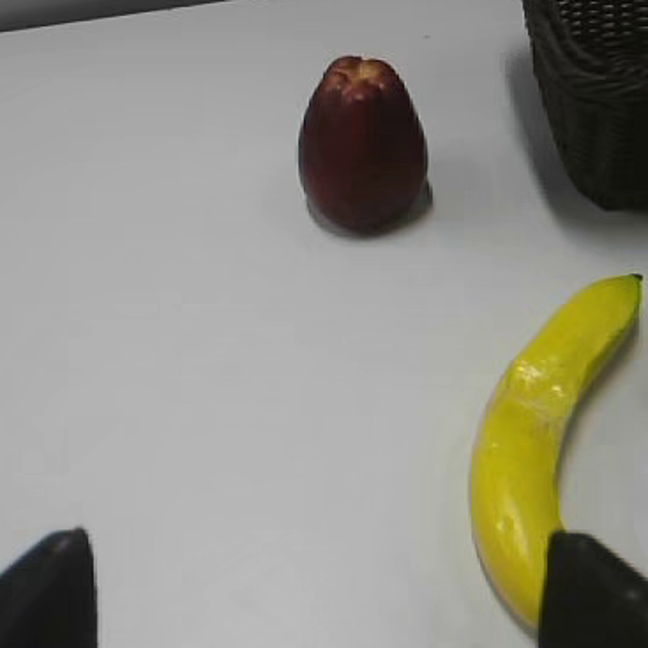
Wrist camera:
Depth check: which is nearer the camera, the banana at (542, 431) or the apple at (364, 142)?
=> The banana.
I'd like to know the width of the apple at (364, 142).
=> 0.066 m.
